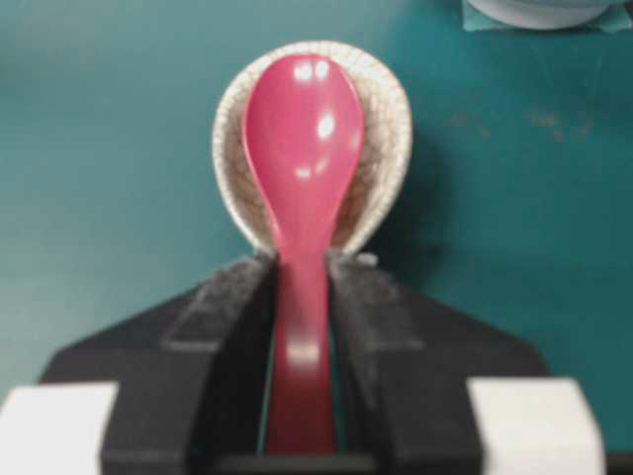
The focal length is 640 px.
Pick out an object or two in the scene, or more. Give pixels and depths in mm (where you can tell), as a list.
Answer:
- small speckled dish (391,148): 199 mm
- spoon (302,189)

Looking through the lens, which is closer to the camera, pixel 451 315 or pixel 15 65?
pixel 451 315

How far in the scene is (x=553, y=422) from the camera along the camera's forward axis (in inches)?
3.00

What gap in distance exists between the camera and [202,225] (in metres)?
0.216

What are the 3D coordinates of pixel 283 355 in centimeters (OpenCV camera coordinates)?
(-0.7, 2.6, 15.6)

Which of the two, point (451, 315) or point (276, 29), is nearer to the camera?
point (451, 315)

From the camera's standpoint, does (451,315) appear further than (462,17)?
No

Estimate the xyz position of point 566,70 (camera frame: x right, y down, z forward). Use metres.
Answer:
(0.095, -0.066, 0.241)

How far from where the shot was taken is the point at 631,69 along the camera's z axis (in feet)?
0.782

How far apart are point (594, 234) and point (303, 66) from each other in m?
0.106

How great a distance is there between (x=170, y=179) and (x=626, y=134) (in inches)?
6.30

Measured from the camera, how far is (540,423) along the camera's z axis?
0.249ft

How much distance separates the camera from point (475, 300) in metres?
0.195

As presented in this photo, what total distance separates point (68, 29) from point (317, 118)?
0.465ft

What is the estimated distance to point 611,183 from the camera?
213 mm

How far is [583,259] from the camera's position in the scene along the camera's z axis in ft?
0.653

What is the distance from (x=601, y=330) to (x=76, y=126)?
0.196m

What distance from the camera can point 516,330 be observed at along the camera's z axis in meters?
0.189
